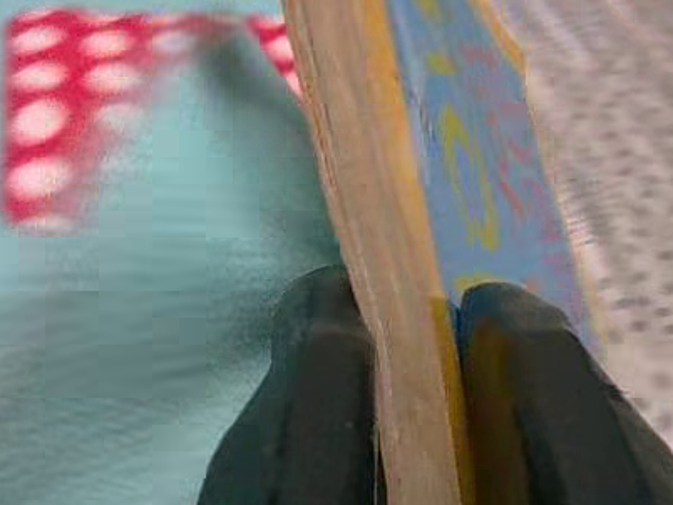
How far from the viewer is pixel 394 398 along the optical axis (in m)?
0.079

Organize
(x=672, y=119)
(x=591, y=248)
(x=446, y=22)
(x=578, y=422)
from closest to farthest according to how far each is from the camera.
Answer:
1. (x=578, y=422)
2. (x=446, y=22)
3. (x=591, y=248)
4. (x=672, y=119)

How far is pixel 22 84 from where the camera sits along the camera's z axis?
9.85 inches

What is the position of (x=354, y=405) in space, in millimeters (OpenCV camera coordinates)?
(2, 15, 67)

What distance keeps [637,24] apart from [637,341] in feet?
0.902

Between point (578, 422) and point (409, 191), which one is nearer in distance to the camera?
point (578, 422)

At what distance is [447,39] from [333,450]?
0.115 meters

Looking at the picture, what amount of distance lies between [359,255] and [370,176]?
1.1 cm

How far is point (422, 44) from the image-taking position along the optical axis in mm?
128

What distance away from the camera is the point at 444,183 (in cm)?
11.0

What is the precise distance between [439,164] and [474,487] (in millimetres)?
54

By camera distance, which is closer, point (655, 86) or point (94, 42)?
point (94, 42)

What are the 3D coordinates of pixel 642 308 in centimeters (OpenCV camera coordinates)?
(11.5, 2.1, 25.2)

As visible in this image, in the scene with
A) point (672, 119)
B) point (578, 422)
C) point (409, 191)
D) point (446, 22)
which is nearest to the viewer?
point (578, 422)

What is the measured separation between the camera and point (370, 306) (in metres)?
0.084

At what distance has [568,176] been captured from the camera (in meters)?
0.300

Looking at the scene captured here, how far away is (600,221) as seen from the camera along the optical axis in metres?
0.283

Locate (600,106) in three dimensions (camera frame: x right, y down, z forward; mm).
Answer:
(137, -76, 348)

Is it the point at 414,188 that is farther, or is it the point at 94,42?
the point at 94,42

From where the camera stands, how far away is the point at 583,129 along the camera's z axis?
0.329 m

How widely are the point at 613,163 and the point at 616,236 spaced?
0.053m

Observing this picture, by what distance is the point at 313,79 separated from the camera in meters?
0.093
